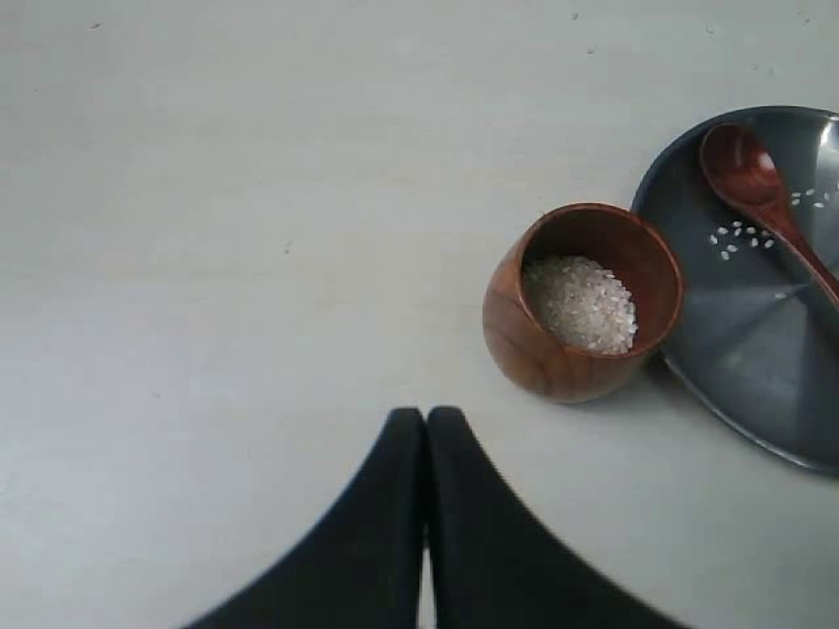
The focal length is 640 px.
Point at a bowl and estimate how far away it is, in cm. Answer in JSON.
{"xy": [612, 236], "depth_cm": 27.8}
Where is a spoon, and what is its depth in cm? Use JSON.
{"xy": [738, 167], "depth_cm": 35.9}
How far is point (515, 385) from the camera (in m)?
0.31
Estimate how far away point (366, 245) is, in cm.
33.5
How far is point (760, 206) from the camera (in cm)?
34.8
